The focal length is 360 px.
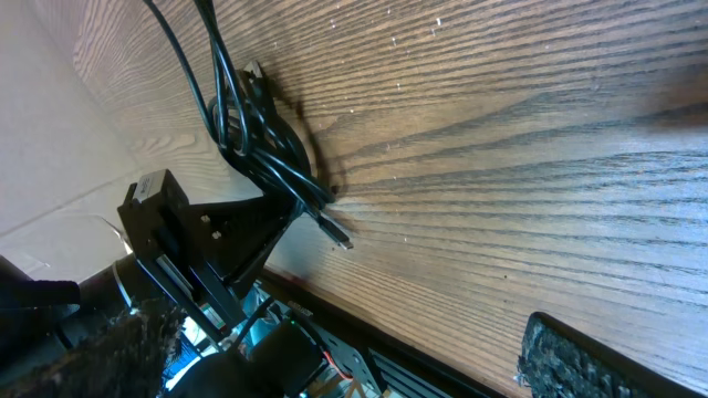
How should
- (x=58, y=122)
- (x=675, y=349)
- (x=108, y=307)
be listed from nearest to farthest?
(x=675, y=349)
(x=108, y=307)
(x=58, y=122)

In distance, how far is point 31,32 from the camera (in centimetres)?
64.1

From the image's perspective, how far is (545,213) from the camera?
0.139 metres

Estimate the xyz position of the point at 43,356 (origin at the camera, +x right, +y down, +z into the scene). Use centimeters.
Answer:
(-16.6, 8.6, 19.2)

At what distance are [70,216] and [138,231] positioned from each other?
0.662 meters

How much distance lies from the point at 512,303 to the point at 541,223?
57mm

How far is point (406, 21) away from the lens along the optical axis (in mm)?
135

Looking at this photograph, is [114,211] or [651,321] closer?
[651,321]

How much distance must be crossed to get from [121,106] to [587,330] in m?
0.662

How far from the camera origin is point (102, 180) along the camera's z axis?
0.730 m

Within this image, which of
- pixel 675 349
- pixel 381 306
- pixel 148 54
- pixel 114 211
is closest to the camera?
pixel 675 349

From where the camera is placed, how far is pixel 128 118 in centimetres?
58.5

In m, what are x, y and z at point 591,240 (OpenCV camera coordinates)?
(0.089, 0.016, 0.131)

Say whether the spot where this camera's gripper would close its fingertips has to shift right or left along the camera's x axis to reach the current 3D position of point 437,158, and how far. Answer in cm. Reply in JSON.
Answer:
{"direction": "right", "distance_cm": 3.9}

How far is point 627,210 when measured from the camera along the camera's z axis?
0.382 feet

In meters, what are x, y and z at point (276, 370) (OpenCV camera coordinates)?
(-0.073, 0.169, 0.348)

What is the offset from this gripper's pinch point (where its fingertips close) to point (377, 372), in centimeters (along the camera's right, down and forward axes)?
(2.5, 12.4, 22.9)

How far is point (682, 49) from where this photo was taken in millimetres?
87

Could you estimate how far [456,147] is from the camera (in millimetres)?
151

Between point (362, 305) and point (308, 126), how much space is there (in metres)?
0.175

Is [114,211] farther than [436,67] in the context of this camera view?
Yes

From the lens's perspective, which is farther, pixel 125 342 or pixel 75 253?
pixel 75 253

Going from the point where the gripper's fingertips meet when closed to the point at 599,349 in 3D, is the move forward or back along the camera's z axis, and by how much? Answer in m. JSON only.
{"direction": "back", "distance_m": 0.025}

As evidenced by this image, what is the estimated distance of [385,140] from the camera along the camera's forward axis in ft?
0.590

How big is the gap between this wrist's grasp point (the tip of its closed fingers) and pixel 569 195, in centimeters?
9.2

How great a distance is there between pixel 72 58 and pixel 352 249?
0.679 metres

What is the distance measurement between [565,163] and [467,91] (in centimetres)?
4.3
